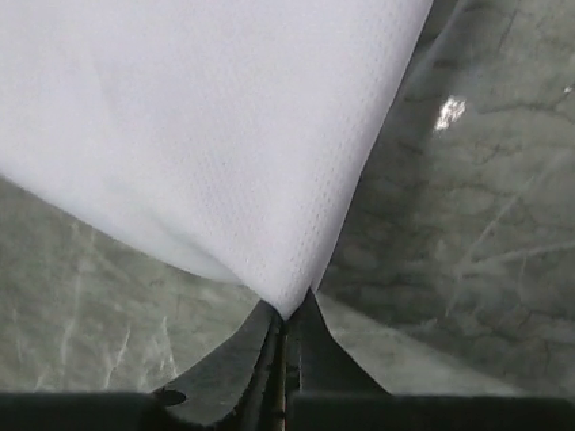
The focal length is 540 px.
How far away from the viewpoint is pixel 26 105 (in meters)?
0.163

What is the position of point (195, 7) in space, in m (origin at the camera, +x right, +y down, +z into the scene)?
(-0.021, -0.047, 0.122)

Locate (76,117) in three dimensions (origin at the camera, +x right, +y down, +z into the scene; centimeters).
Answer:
(-5.8, -2.7, 15.1)

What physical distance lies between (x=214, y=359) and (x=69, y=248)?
150mm

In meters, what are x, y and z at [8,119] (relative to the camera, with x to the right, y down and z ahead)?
(-0.086, -0.030, 0.169)

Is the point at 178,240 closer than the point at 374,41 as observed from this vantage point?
No

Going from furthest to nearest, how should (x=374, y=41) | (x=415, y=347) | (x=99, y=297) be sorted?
1. (x=99, y=297)
2. (x=415, y=347)
3. (x=374, y=41)

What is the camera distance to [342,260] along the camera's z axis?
0.148 metres

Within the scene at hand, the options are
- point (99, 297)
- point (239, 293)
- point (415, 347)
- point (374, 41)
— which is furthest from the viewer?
point (99, 297)

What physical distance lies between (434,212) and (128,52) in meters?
0.085

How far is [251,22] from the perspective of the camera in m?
0.117

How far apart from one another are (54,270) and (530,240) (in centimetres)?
19.8

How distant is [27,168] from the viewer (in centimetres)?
16.8

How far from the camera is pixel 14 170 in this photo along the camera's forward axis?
17.3 centimetres

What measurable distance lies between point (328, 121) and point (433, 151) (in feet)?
0.085

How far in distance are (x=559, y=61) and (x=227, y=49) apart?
0.069 metres

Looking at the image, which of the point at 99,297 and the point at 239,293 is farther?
the point at 99,297

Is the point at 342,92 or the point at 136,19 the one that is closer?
the point at 342,92

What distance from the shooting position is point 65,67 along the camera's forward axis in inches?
5.87

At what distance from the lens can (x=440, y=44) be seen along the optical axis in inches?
4.34

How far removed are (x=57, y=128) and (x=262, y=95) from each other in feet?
0.230

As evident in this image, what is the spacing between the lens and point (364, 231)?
0.139 meters

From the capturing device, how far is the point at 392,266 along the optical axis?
13.9 centimetres
